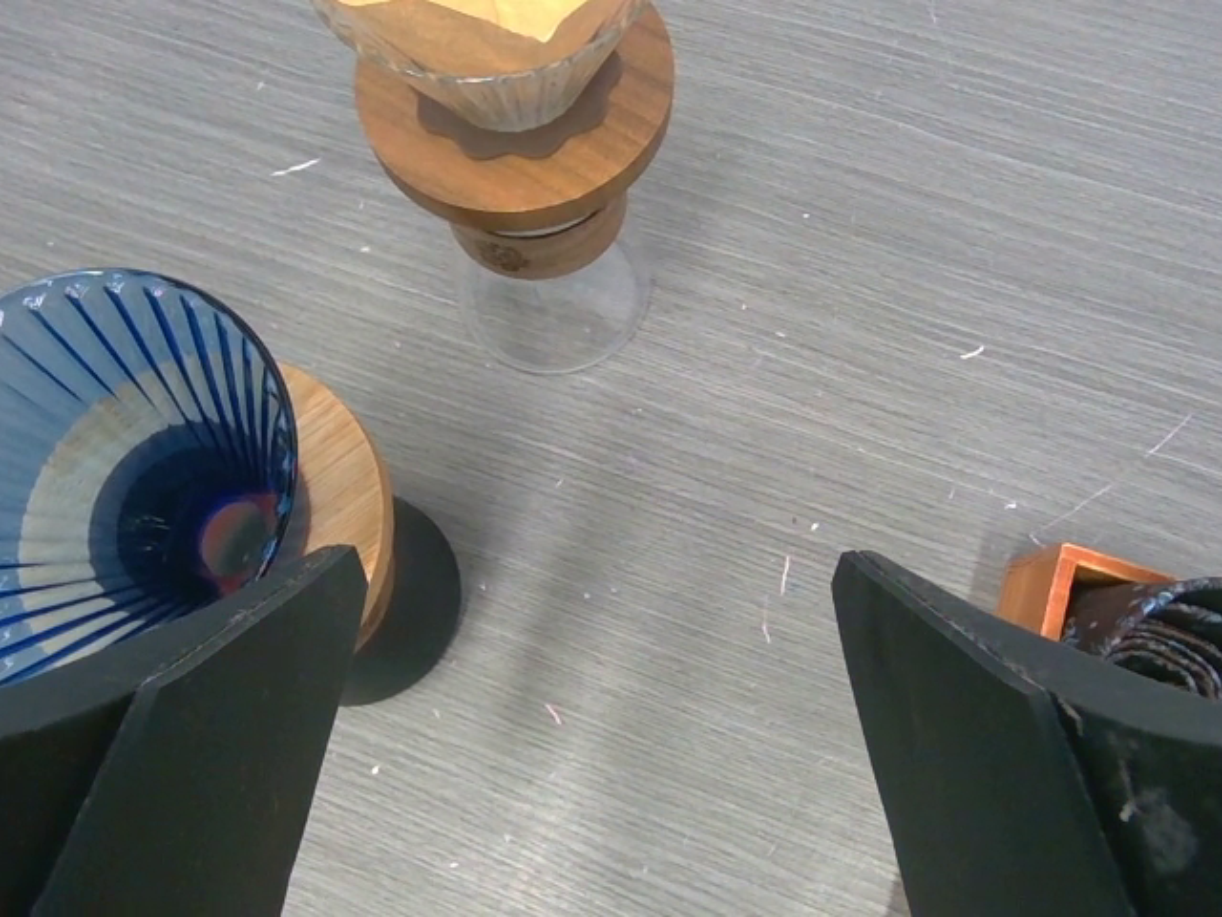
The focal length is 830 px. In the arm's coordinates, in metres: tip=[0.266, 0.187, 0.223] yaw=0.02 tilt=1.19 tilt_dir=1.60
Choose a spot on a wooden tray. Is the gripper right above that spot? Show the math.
Wooden tray: at (1066, 568)
Where the gripper would land: (621, 665)
Error right in the image ≈ 0.167 m
Error up in the image ≈ 0.029 m
Image right, in the arm's axes = (cos(yaw), sin(yaw)) = (cos(0.02), sin(0.02)) = (1.000, 0.020)
Image up, in the arm's axes = (-sin(yaw), cos(yaw)) = (-0.020, 1.000)
Move = error right × image right + error up × image up = 0.167 × (1.000, 0.020) + 0.029 × (-0.020, 1.000) = (0.166, 0.032) m
New position = tip + move = (0.266, 0.187) + (0.166, 0.032) = (0.432, 0.219) m
Distance to move = √(0.166² + 0.032²) = 0.169 m
Lined up (within 0.02 m)? 0.169 ≥ 0.02, so no
